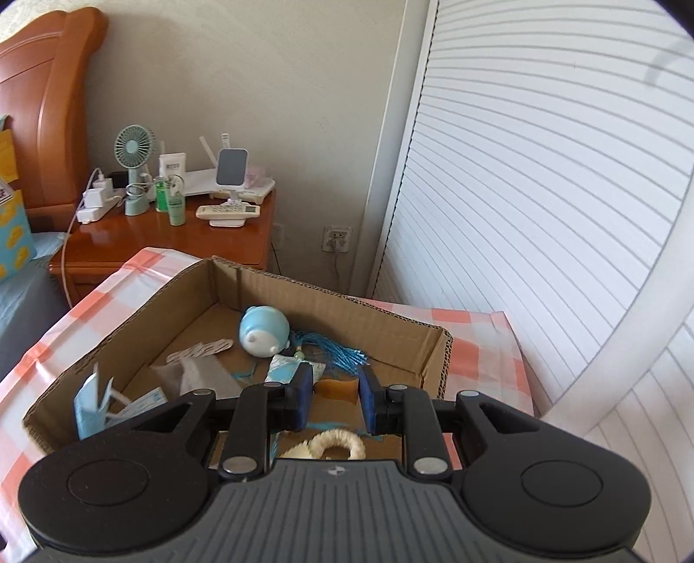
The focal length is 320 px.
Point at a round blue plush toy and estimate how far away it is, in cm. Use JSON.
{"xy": [263, 329], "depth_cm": 27.6}
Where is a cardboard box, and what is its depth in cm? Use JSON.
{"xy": [201, 305], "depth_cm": 33.0}
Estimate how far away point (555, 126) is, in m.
0.29
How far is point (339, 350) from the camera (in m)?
0.32
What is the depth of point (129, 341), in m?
0.24
